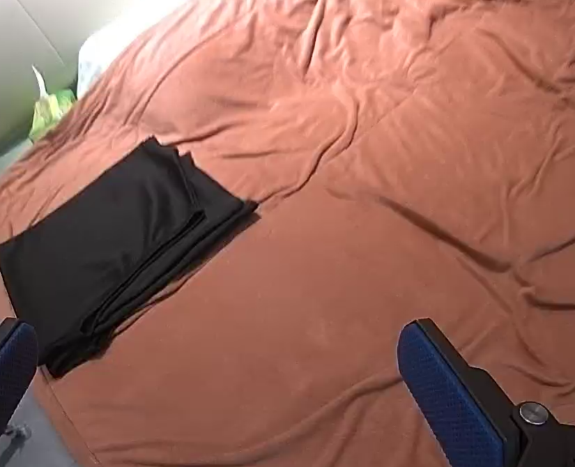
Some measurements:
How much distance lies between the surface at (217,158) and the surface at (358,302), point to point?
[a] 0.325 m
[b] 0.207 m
a
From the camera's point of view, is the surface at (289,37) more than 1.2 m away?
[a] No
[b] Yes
a
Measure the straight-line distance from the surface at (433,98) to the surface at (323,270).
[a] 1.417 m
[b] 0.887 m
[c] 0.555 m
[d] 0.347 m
d
